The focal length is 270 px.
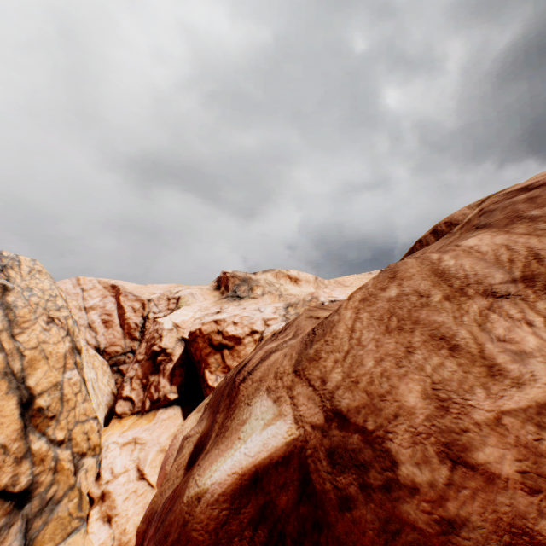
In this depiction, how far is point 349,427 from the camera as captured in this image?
10.3 ft

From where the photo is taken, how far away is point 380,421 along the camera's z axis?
2.97m

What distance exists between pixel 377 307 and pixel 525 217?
3.82 m

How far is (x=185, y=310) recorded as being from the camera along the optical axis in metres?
33.4

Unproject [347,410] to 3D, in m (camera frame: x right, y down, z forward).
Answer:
(0.89, 1.64, 3.26)

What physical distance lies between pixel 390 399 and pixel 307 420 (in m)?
1.07

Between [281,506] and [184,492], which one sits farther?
[184,492]

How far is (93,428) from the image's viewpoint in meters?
21.2

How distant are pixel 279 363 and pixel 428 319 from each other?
2.48m

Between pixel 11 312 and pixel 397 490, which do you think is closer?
pixel 397 490

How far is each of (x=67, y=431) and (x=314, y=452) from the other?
23640 millimetres

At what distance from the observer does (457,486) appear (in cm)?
240

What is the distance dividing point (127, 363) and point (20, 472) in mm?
18725

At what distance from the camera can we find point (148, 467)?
2069 centimetres

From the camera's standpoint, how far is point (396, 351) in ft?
11.8

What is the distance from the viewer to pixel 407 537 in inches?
96.3

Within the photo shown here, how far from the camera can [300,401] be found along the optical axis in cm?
374

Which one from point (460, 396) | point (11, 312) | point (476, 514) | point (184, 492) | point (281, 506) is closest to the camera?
point (476, 514)

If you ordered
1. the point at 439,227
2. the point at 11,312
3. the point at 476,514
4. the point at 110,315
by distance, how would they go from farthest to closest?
the point at 110,315, the point at 11,312, the point at 439,227, the point at 476,514

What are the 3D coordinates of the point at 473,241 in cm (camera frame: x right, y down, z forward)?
(398, -64, 544)

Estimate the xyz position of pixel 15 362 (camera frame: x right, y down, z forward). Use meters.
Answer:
(-15.93, 5.52, 16.91)

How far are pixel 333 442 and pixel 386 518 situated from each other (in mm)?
775

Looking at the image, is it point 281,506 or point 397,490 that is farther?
point 281,506
